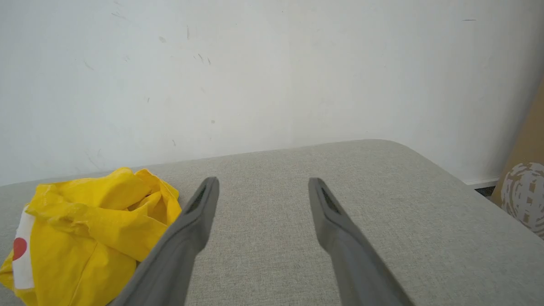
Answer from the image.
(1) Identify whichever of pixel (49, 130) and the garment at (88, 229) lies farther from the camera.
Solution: pixel (49, 130)
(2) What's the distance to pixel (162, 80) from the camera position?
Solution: 550 mm
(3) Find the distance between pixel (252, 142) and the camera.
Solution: 643 mm
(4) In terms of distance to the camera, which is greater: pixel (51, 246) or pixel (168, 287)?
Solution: pixel (51, 246)
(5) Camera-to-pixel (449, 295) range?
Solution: 196 mm
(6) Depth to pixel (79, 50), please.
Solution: 504 mm
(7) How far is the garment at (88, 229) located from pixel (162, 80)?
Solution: 443 mm
